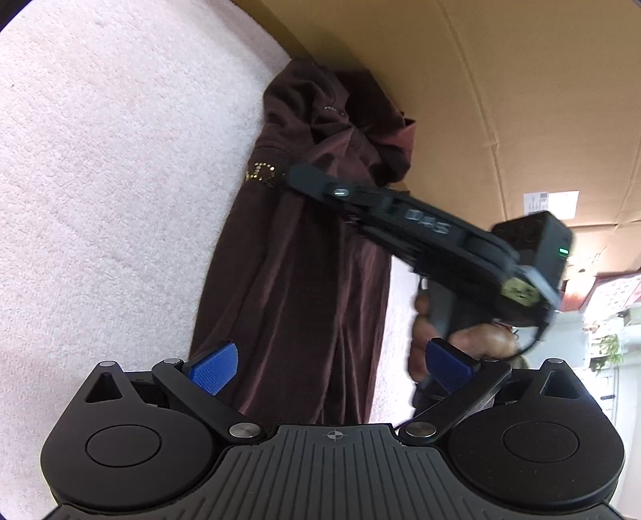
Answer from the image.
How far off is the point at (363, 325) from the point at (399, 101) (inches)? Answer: The vector from the point at (399, 101) to the point at (363, 325) has a length of 9.5 inches.
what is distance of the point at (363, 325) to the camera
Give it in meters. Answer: From the lens, the point at (363, 325) is about 0.300 meters away.
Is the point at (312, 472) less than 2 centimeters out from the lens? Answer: No.
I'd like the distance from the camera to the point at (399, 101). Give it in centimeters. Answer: The z-distance from the camera to the point at (399, 101) is 27.5 centimeters.
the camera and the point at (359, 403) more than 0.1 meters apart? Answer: Yes.
